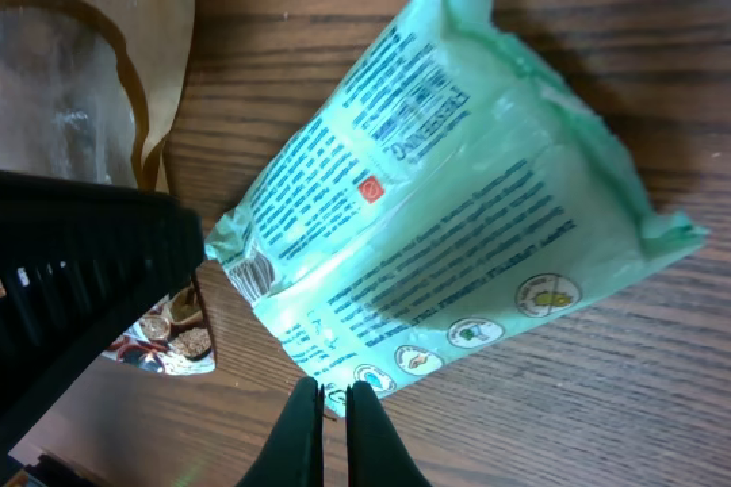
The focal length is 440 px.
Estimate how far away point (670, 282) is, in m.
0.103
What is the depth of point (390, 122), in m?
0.094
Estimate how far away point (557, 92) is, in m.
0.082
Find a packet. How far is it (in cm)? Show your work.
Pixel: (444, 218)
Edge pixels: (322, 108), (525, 329)
Span in pixels = √((525 − 322)² + (329 − 108)²) = 300 px
Actual span ≈ 6.8 cm
Distance from the camera = focal length × actual span / span in pixels = 440 × 6.8 / 300 = 10.0 cm
